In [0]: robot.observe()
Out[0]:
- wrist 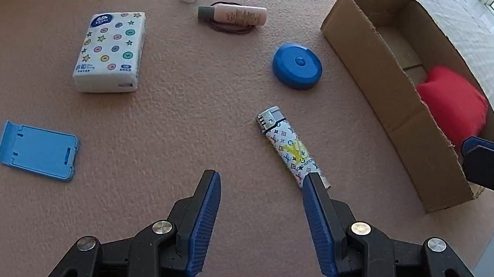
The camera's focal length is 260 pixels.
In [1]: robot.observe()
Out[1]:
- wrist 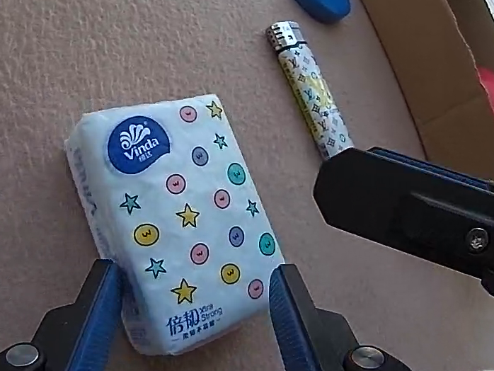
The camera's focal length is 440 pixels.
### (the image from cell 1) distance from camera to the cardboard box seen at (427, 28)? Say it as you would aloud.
twenty-six centimetres

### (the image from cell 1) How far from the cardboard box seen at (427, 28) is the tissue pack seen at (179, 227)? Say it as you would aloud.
twenty-four centimetres

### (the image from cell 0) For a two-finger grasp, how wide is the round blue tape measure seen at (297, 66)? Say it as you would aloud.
five centimetres

